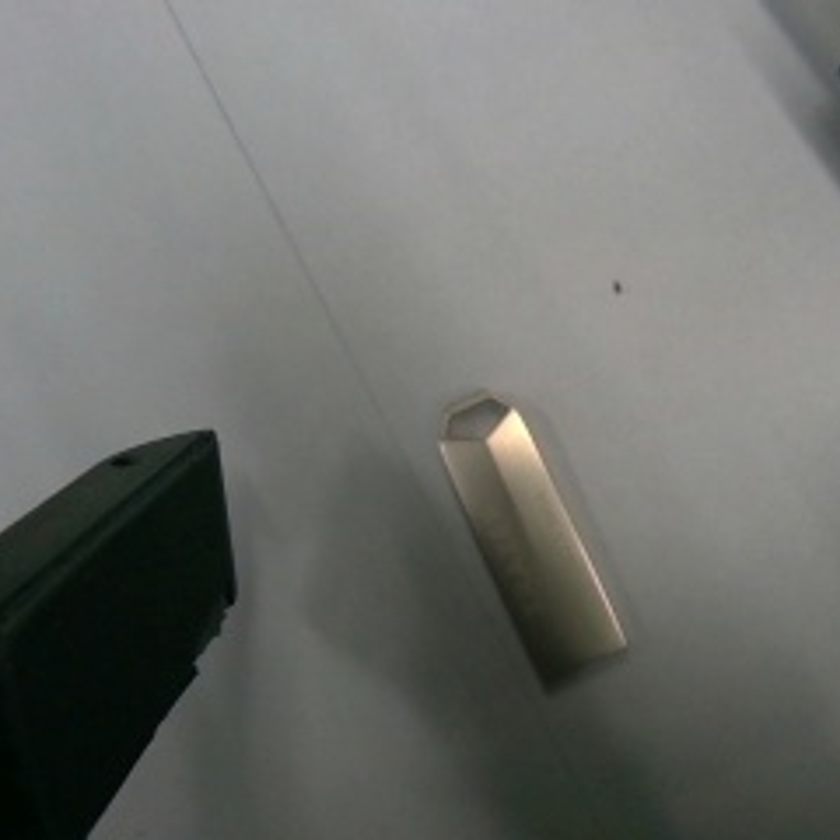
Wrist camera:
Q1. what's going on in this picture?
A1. a small shiny metal piece that looks like a usb stick lies on a pale grey surface, with a dark gripper finger coming in from the left.

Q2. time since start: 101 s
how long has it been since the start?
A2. 101 seconds

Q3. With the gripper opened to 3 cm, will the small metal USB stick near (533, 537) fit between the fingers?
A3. Yes.

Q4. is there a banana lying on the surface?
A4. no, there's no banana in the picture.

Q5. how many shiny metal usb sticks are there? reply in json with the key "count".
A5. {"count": 1}

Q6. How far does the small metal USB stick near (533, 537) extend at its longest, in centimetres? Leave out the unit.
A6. 3.9

